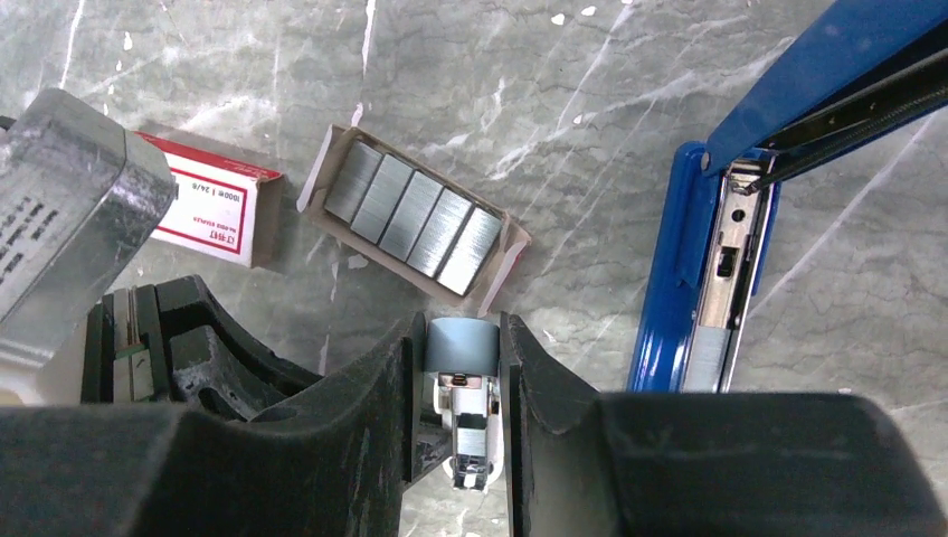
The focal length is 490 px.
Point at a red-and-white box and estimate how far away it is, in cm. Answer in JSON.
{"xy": [218, 223], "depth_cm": 19.2}
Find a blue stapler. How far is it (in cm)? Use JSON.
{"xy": [854, 83], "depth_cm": 8.6}
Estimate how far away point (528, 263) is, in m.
0.195
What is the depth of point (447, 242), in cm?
19.1
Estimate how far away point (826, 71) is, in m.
0.093
